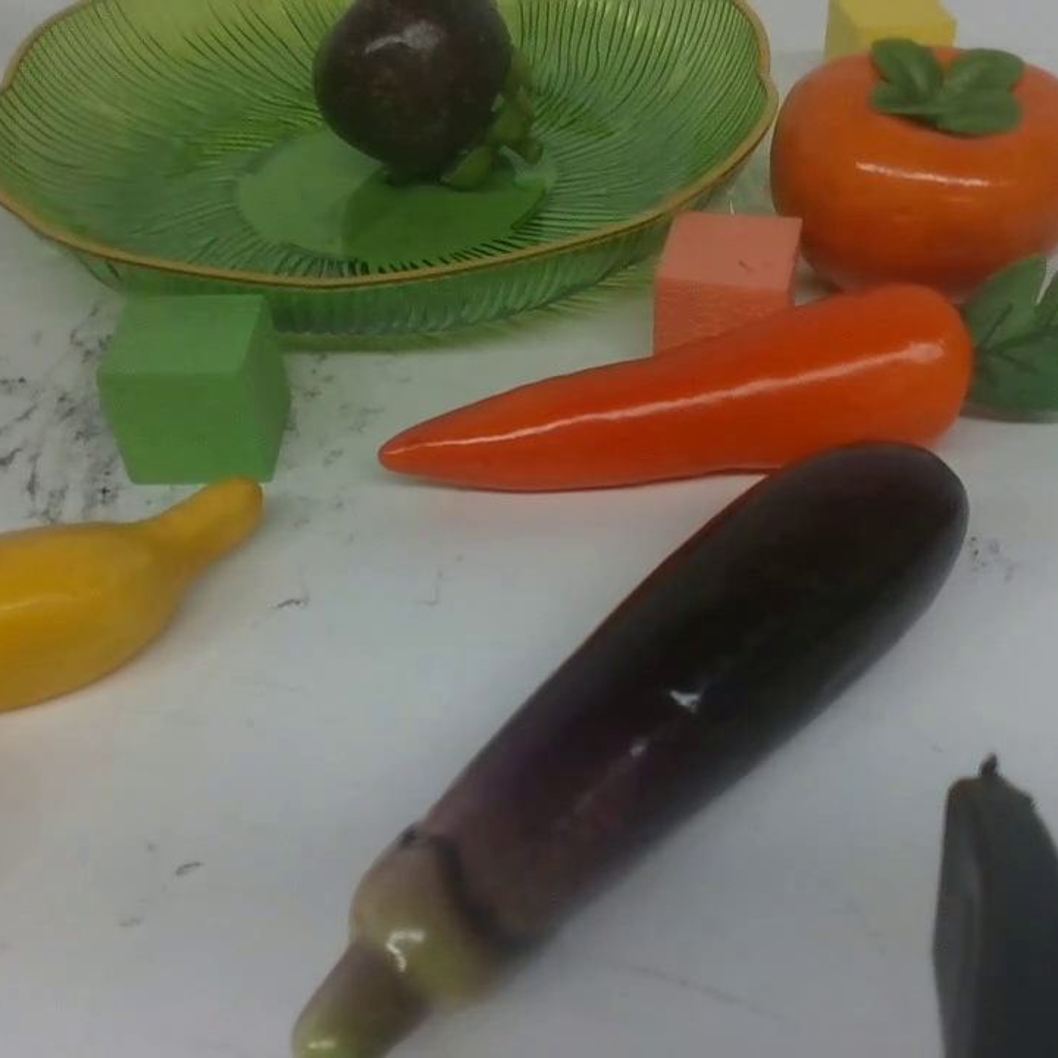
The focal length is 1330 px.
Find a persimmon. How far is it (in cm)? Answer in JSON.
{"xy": [932, 141], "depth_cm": 34.6}
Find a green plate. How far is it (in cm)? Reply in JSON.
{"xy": [149, 141], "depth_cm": 44.3}
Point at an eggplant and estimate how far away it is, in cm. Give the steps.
Pixel: (795, 589)
Edges: (549, 678), (679, 824)
Span in the image = √((679 − 549)² + (824 − 678)²) = 195 px
Actual span ≈ 3.6 cm
Depth = focal length × actual span ÷ span in the image = 1330 × 3.6 ÷ 195 = 24.6 cm
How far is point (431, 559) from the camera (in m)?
0.317
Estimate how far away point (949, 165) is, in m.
0.343
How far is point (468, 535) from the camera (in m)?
0.323
